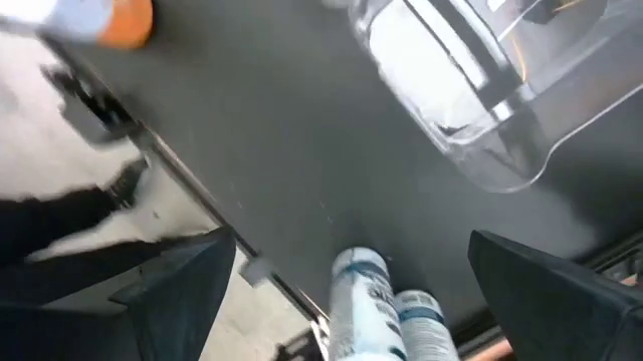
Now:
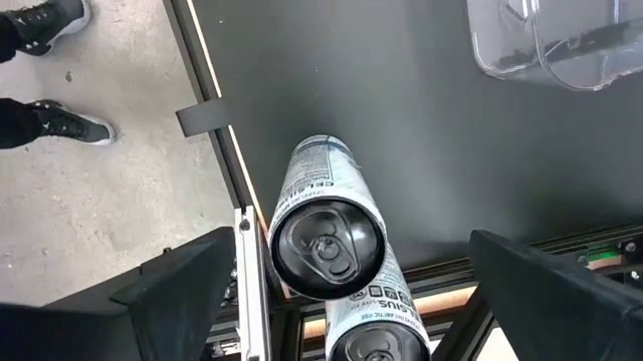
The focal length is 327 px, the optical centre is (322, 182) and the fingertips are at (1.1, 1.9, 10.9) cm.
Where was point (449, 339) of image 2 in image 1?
out of view
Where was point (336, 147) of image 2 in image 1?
[358, 273]
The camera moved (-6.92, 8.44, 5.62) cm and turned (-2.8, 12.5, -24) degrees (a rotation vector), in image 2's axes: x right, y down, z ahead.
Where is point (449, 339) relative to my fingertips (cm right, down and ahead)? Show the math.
Same point in image 1: out of view, so can't triangulate
Depth by eye ≈ 25.6 cm
Right of the camera ≈ 10.1 cm
Down from the camera ≈ 12.5 cm
From the fingertips = (right, down, depth) - fingertips = (10.1, 12.5, 25.6) - (1.1, 1.9, 10.9) = (9.0, 10.6, 14.7) cm
Between the fingers? no
